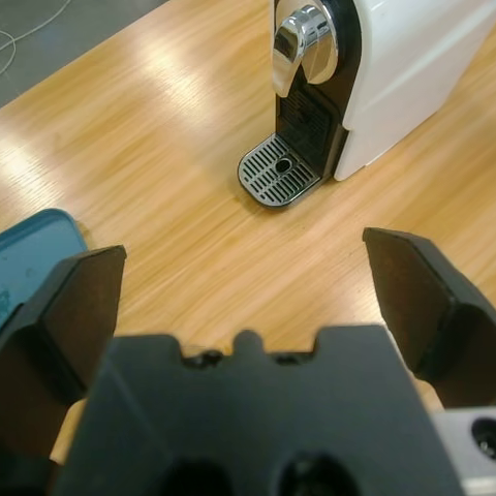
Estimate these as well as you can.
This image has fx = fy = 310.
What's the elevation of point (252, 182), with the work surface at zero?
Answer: 1.0 in
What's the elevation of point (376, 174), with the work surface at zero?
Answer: 0.0 in
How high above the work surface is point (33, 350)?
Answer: 10.8 in
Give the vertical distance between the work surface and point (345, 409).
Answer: 11.6 in
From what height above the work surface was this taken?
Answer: 13.6 in
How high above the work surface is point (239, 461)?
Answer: 11.8 in
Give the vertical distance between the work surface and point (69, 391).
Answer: 10.2 in
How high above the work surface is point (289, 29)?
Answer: 7.1 in
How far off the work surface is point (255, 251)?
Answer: 0.0 in
